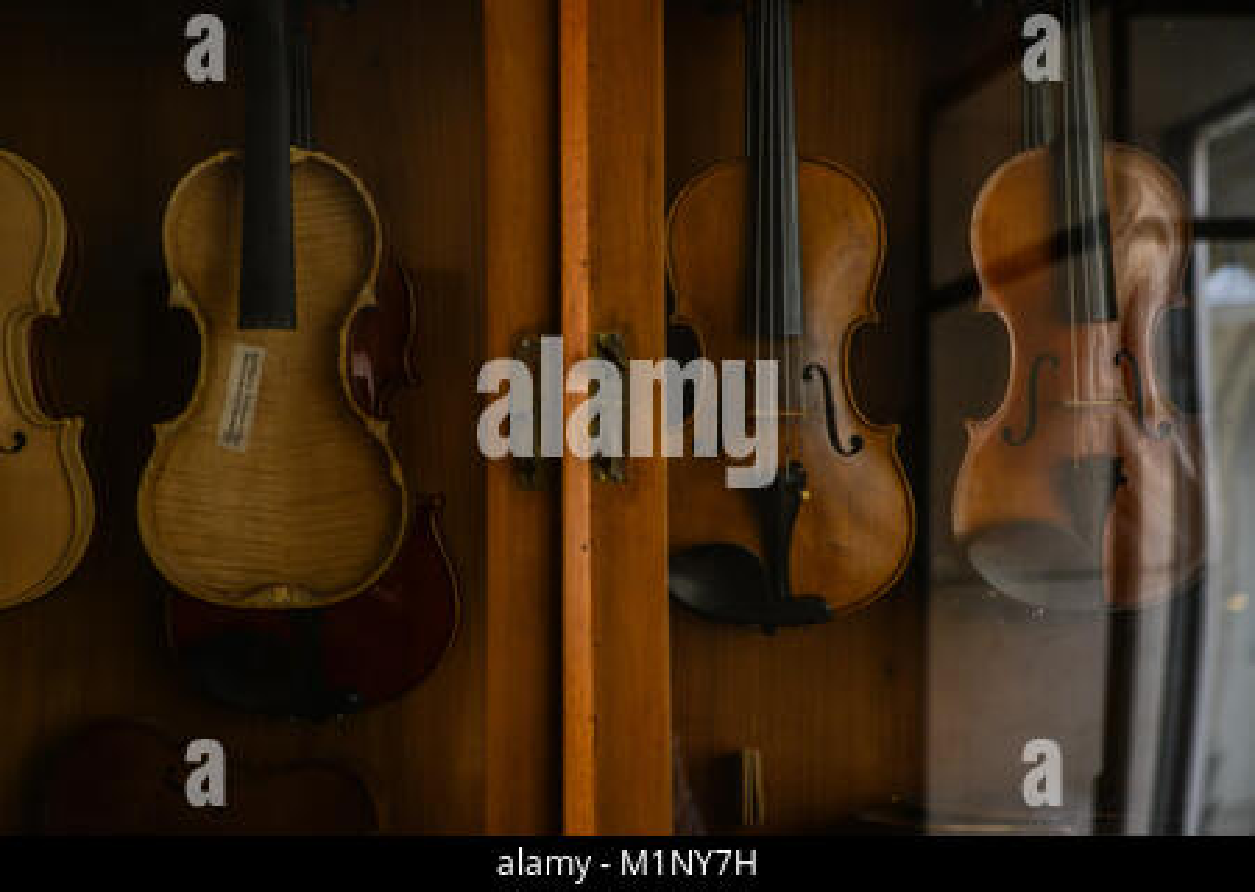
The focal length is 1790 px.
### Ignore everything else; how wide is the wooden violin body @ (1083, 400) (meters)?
0.17

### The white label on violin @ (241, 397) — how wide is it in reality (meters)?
0.02

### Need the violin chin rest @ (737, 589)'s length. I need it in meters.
0.13

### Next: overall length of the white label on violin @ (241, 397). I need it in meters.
0.08

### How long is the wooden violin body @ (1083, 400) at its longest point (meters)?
0.35

